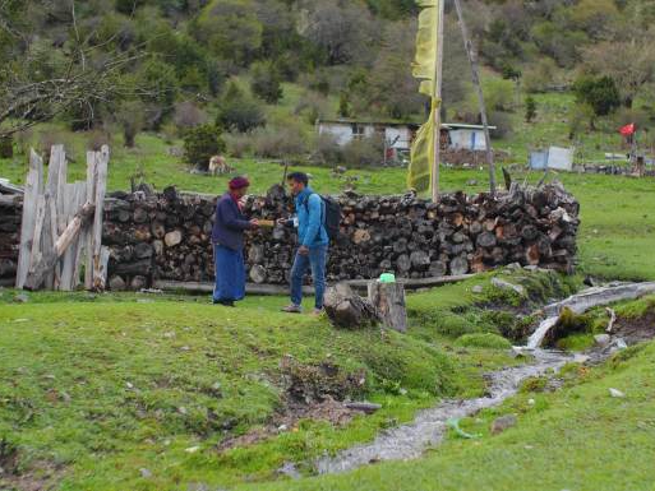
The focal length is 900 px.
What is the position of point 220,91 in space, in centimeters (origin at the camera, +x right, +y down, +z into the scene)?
(-695, -1002, 5882)

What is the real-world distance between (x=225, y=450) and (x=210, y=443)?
283 millimetres

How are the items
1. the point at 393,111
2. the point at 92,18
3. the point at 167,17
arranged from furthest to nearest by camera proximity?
the point at 167,17
the point at 393,111
the point at 92,18

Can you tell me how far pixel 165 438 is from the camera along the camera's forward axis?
708cm

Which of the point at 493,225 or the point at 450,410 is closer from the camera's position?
the point at 450,410

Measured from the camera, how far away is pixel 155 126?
45639 mm

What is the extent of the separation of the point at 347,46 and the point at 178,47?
2447 cm

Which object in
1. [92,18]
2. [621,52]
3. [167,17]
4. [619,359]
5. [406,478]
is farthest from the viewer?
[167,17]

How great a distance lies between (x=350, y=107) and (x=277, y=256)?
4153 centimetres

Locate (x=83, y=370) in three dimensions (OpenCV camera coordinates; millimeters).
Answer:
(-2112, 1084, 7880)

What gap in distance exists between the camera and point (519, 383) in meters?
9.62

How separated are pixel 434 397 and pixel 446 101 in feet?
177

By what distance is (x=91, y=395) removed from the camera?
7.47 meters

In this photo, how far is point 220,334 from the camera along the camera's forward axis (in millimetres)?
9182

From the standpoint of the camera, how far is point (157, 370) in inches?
316

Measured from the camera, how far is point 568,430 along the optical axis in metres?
6.72

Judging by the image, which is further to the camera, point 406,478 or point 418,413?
point 418,413

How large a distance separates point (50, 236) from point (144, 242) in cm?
211

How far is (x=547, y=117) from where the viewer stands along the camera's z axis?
5798 centimetres

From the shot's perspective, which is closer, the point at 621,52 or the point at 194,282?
the point at 194,282

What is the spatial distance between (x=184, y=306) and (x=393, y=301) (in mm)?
2686

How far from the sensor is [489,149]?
20.3 metres

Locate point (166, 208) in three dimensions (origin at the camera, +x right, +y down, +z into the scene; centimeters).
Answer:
(-309, -71, 1743)
